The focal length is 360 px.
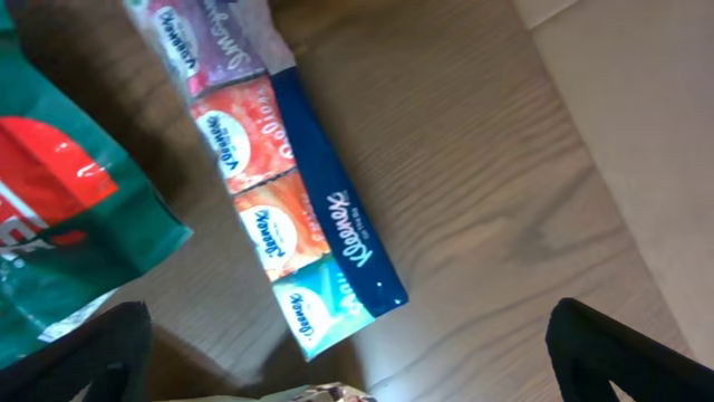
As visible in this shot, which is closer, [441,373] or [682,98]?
[682,98]

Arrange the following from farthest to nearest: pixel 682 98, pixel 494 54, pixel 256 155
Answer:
pixel 494 54
pixel 682 98
pixel 256 155

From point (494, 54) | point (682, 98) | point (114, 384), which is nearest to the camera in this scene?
point (114, 384)

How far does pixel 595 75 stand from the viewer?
0.833 ft

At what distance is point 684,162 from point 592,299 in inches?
5.23

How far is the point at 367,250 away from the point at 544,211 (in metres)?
0.170

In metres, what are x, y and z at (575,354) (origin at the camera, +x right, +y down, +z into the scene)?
(0.052, 0.036, 0.084)

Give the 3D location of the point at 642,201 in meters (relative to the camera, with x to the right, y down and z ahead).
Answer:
(0.228, 0.002, 0.284)

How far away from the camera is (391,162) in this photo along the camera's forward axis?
269mm

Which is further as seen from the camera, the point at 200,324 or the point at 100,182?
the point at 200,324

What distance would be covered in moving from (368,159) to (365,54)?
0.075 m

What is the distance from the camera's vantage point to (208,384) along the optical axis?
26.0cm

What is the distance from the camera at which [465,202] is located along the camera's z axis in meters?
0.282

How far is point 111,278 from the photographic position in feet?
0.631

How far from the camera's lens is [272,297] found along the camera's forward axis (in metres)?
0.263

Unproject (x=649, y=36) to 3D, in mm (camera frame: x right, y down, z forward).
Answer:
(173, -96, 210)

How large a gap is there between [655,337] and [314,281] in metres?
0.326

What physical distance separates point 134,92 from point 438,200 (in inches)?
8.88

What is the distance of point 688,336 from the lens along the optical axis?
324 millimetres

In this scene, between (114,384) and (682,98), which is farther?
(682,98)

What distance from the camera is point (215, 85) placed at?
0.617 ft

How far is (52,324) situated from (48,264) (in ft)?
0.108

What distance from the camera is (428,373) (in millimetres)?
289
